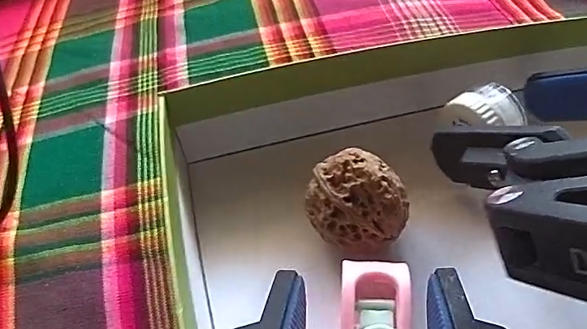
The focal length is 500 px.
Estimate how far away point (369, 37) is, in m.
0.229
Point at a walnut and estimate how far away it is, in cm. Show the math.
Position in the image: (356, 200)
Endpoints: (326, 159), (385, 244)
Size in pixels = √((385 − 326)² + (244 − 159)²) = 103 px
Real size ≈ 3.0 cm
Distance from the camera = focal length × real size / size in pixels = 500 × 3.0 / 103 = 14.6 cm
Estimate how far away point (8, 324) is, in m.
0.130
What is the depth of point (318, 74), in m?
0.166
